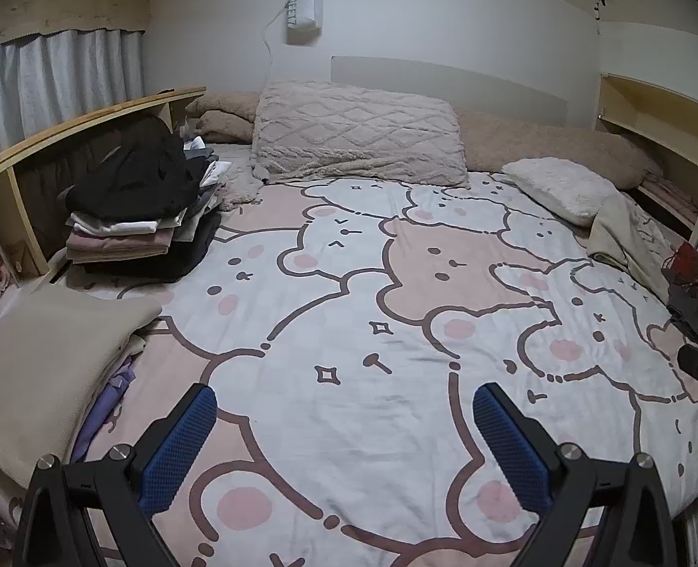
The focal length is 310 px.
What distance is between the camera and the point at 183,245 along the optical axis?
1.579 ft

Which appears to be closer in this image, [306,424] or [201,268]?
[306,424]

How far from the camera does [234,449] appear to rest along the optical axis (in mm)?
246

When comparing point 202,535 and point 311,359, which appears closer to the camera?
point 202,535

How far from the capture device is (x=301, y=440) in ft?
0.86

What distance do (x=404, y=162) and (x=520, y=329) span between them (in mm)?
641

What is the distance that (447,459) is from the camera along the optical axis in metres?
0.25

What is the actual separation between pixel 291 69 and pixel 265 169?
58.5cm

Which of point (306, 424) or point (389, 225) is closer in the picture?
point (306, 424)

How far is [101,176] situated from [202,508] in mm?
562

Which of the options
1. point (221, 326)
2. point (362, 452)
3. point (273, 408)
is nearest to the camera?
point (362, 452)

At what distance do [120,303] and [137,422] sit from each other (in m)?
0.18

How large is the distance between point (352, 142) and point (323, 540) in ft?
3.03

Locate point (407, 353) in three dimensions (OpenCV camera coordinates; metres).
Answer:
(0.071, 0.084, 0.359)

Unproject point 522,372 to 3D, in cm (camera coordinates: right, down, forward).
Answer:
(21.6, 10.8, 32.6)

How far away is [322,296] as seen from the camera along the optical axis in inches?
17.66

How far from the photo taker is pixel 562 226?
67.9cm

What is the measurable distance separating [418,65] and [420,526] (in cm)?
140.5

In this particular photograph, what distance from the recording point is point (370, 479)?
9.16 inches

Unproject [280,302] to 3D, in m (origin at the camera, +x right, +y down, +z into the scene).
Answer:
(-0.098, 0.027, 0.435)

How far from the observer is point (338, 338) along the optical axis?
1.249ft

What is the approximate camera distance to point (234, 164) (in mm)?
772

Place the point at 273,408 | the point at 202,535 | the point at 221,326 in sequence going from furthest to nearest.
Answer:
the point at 221,326 → the point at 273,408 → the point at 202,535
